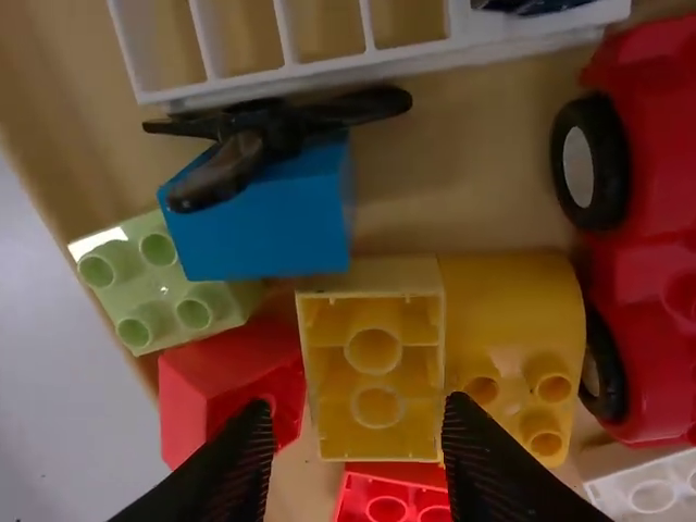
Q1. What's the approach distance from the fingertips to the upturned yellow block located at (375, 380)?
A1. Roughly 0.009 m.

